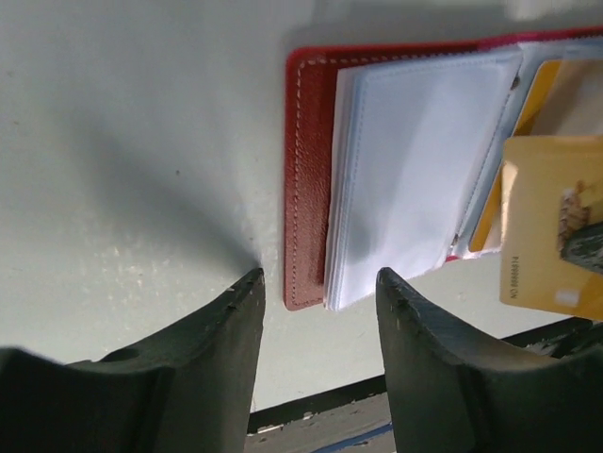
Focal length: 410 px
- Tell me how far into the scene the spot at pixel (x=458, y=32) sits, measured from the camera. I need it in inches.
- Around 4.7 inches.
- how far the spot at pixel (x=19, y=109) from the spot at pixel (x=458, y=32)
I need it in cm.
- Close to 11.7 centimetres.
